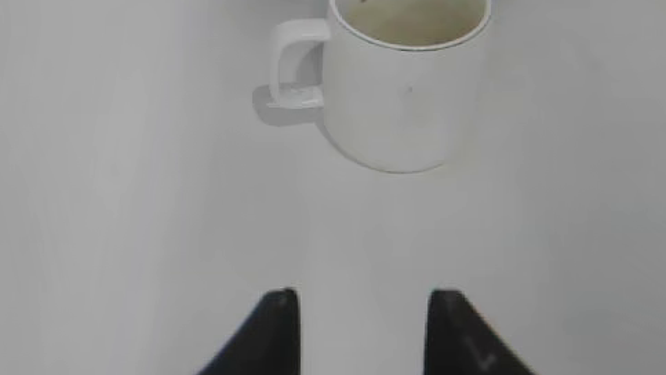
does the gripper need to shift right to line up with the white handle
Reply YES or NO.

NO

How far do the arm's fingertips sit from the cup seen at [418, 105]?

About 22.6 cm straight-line.

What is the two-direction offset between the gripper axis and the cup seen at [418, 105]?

It's 3.2 cm right and 2.4 cm down in the gripper's frame.

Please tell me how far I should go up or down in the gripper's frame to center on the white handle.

Roughly 0.9 cm up.

